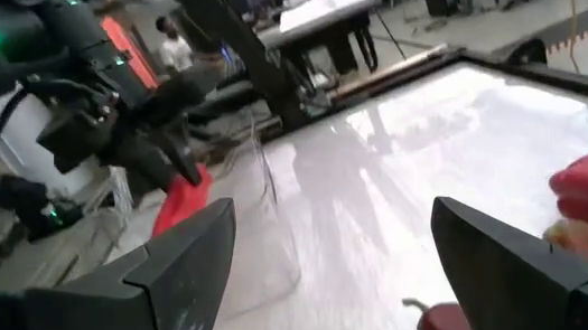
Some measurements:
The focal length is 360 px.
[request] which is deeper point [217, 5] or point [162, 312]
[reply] I think point [217, 5].
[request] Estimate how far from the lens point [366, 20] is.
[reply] 117.6 centimetres.
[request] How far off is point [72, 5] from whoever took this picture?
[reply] It's roughly 29.0 centimetres from the lens.
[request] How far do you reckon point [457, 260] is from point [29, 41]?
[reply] Somewhere around 31.0 centimetres.
